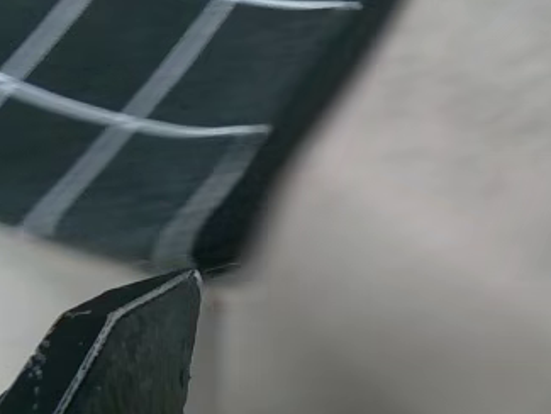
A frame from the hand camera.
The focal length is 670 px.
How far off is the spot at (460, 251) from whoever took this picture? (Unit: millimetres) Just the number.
106
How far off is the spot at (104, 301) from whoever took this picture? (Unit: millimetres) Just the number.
82
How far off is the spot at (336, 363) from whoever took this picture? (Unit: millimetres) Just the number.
99
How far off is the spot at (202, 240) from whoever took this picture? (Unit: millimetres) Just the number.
114
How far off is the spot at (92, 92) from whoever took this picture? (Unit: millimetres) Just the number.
136
